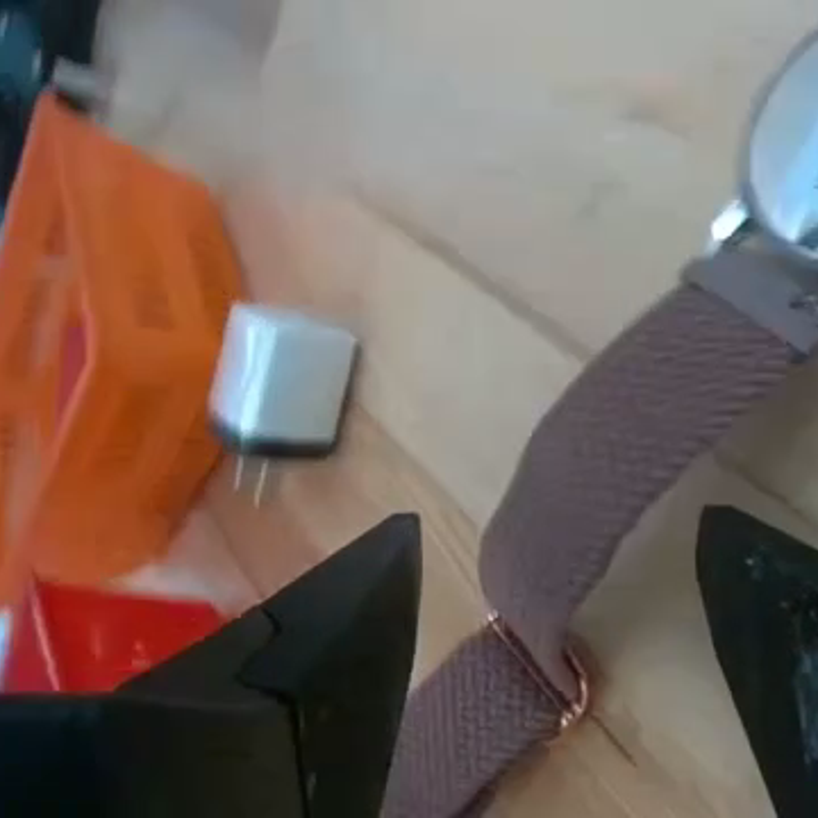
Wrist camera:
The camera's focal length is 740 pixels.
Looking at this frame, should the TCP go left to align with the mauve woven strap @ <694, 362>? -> no
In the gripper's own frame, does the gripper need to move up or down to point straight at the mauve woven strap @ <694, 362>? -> Up.
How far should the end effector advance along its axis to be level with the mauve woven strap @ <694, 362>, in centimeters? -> Approximately 0.7 cm.
